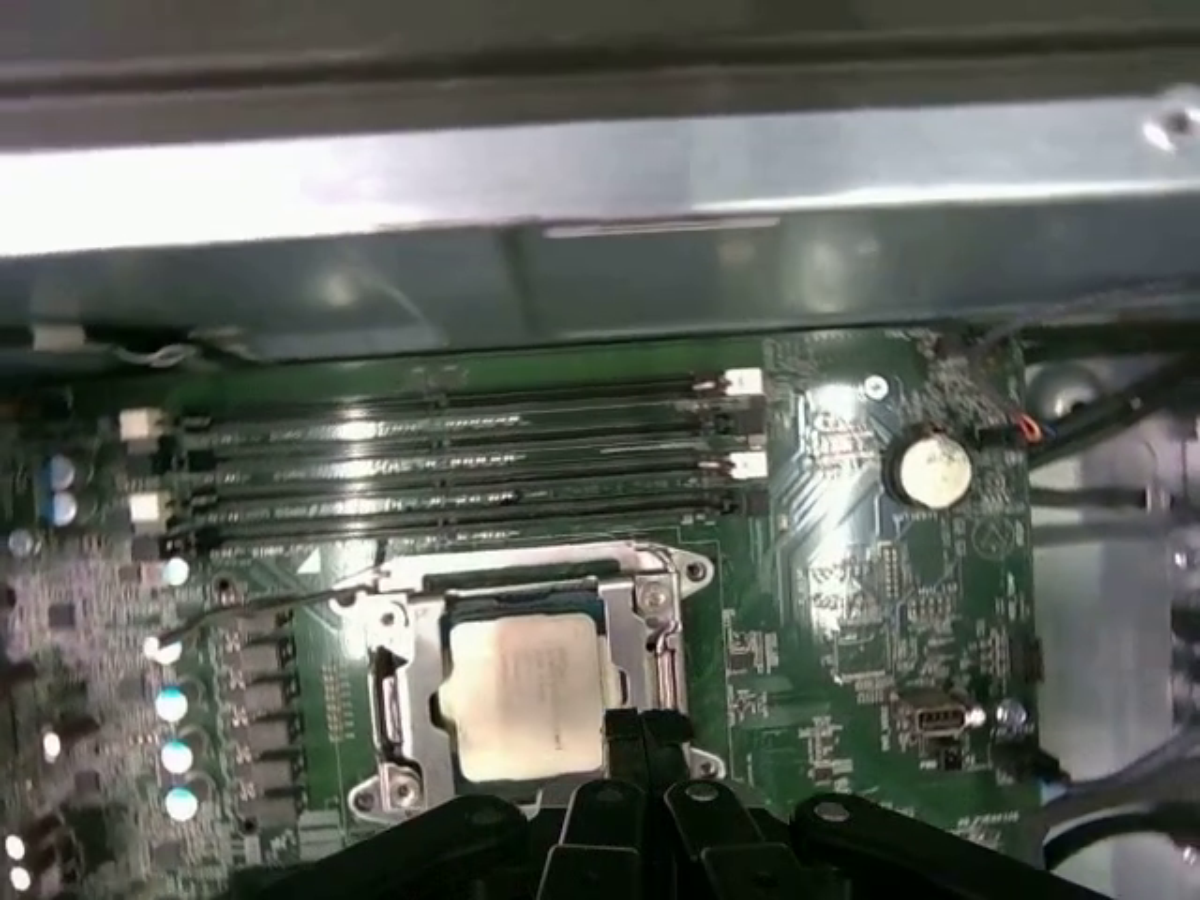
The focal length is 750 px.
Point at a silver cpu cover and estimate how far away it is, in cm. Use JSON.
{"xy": [501, 651], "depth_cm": 19.2}
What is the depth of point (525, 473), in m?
0.198
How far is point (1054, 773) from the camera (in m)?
0.192
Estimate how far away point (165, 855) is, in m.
0.198
